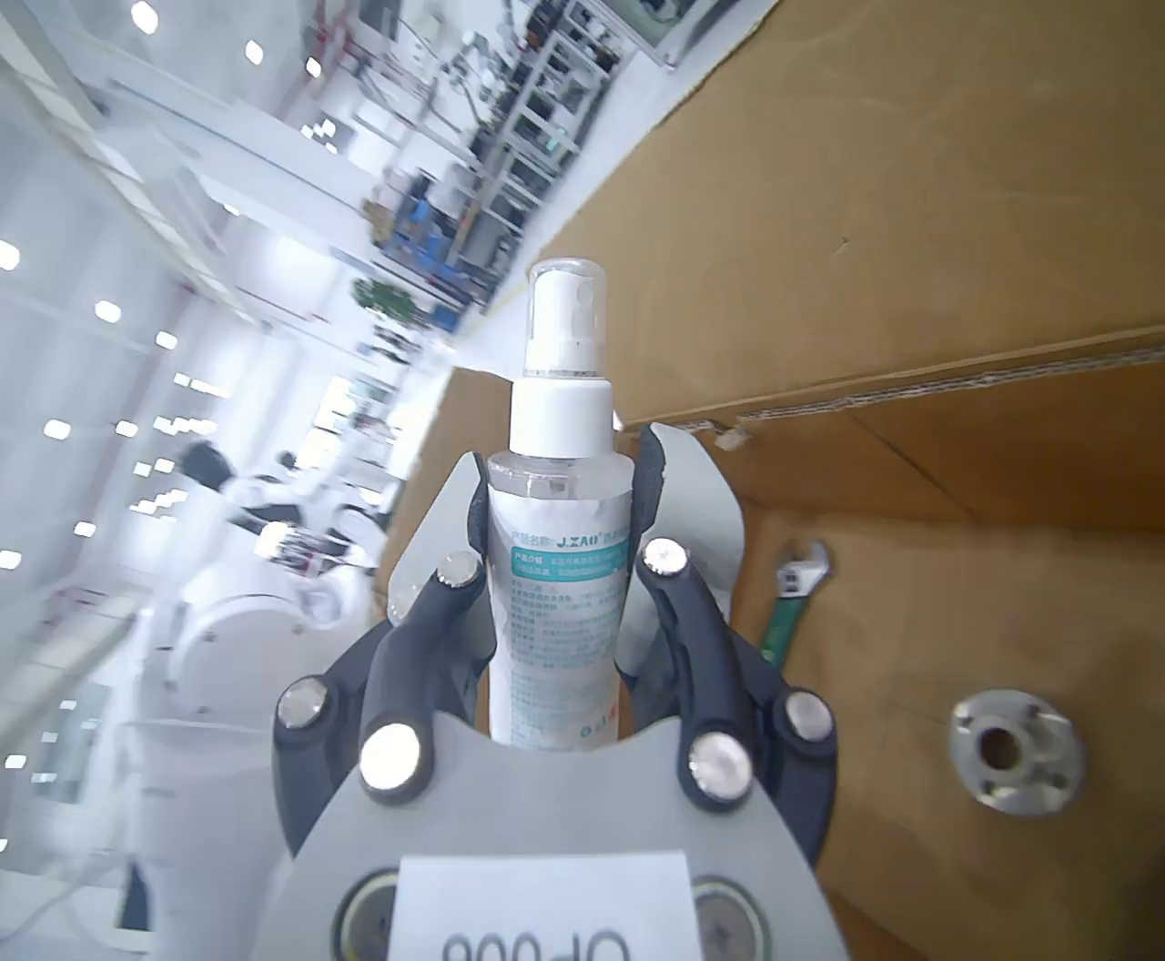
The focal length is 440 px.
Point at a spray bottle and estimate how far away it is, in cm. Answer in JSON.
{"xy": [560, 489], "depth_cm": 10.4}
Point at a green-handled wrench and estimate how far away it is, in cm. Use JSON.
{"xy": [798, 579], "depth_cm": 29.4}
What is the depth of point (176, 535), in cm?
558.6
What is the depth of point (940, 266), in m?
0.12
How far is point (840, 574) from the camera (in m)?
0.28
